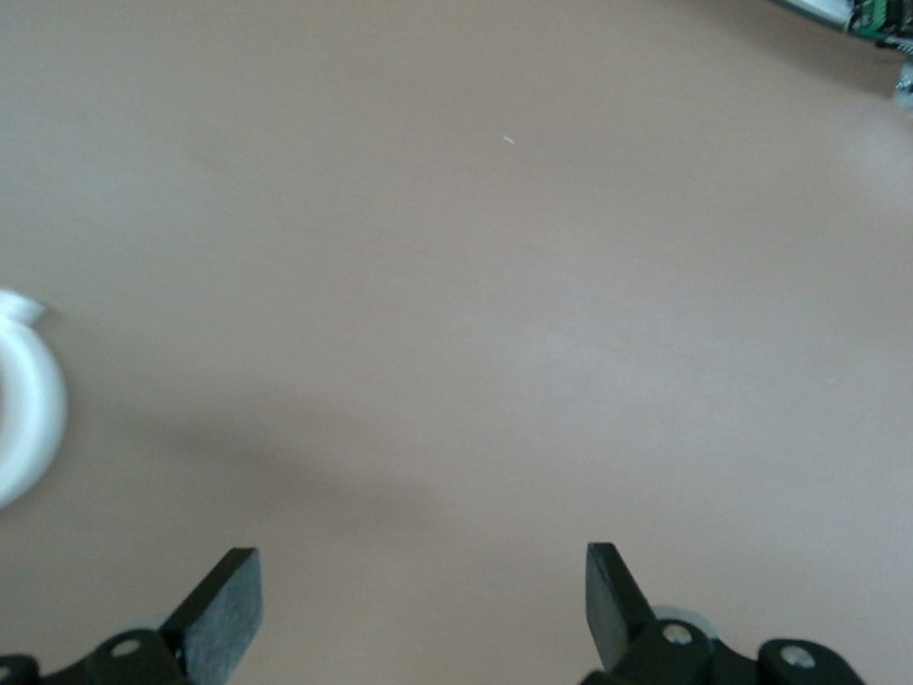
How far past the fingertips, in the pointing direction, is the white curved strip near x=33, y=391? Report lengths in mm. No need to be exact. Tell me briefly.
Estimated 209 millimetres.
With depth held fixed, what translation aligns the gripper with the white curved strip near x=33, y=391? Report lengths in mm. No need to be exact. Tell me briefly.
The move is 280 millimetres to the left and 15 millimetres up.
